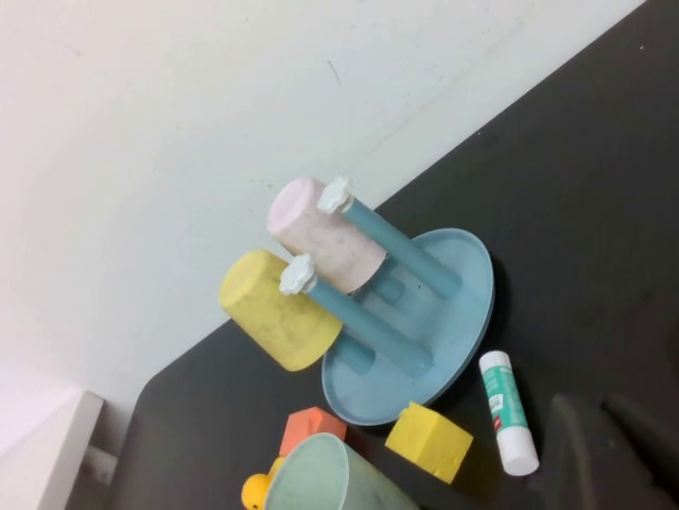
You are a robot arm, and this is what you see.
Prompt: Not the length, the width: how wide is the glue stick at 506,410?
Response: 0.017 m

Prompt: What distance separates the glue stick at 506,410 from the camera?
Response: 0.338 m

